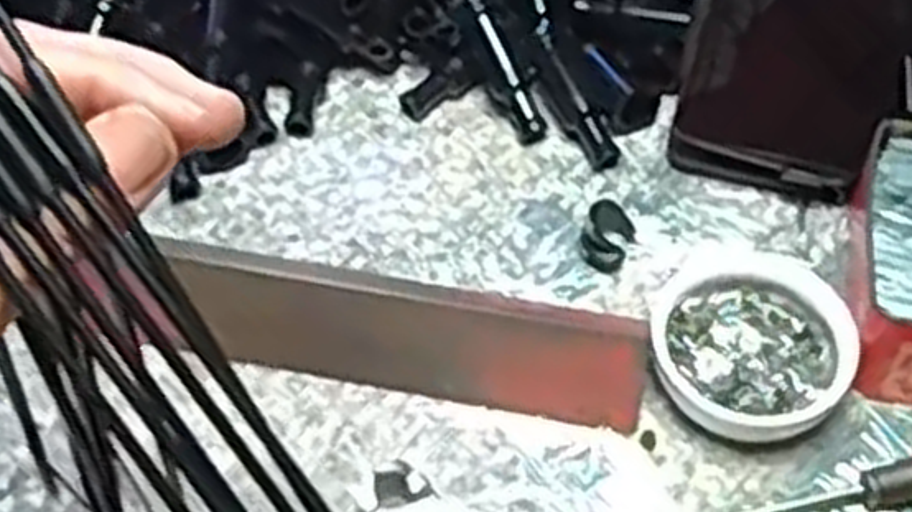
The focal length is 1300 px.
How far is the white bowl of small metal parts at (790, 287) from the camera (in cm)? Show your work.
Endpoints: (649, 342), (860, 342)
Actual size ≈ 7.8 cm
Apparent size = 860 − 649 = 211 px
Distance from the camera = focal length × actual size ÷ apparent size = 1300 × 7.8 ÷ 211 = 48.1 cm
